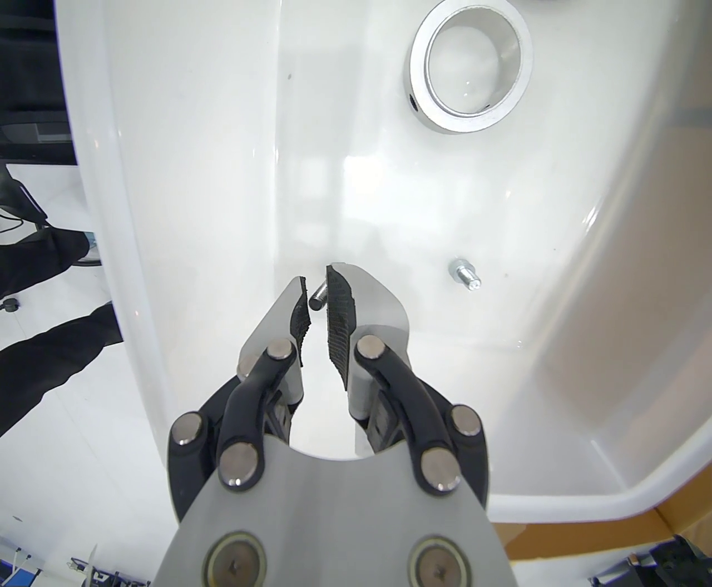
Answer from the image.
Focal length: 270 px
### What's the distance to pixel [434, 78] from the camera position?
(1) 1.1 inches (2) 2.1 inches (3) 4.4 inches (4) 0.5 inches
3

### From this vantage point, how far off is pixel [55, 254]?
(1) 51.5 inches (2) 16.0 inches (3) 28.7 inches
3

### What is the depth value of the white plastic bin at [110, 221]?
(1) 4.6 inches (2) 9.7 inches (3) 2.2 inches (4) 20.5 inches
3

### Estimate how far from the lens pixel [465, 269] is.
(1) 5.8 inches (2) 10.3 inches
1

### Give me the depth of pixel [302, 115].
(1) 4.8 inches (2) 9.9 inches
1

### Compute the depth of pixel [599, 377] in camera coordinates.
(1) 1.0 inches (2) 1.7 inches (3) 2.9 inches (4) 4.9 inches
4

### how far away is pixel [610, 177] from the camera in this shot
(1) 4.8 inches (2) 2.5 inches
1

